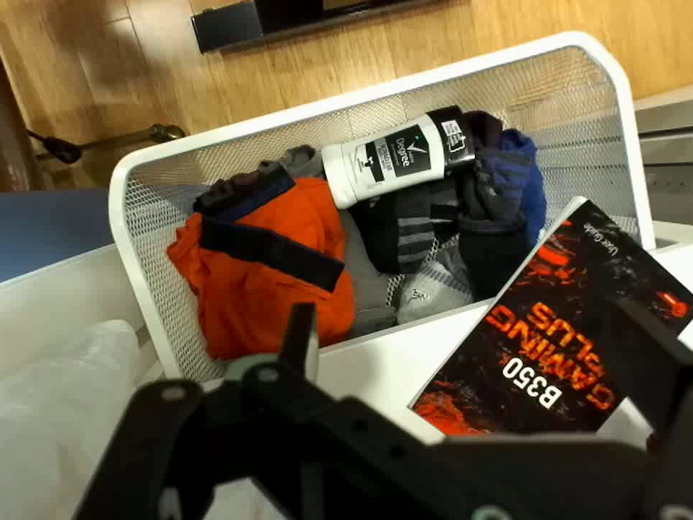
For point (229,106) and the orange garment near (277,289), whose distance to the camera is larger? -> Point (229,106)
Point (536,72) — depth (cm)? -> About 49.8 cm
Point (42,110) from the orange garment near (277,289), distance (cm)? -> About 109.9 cm
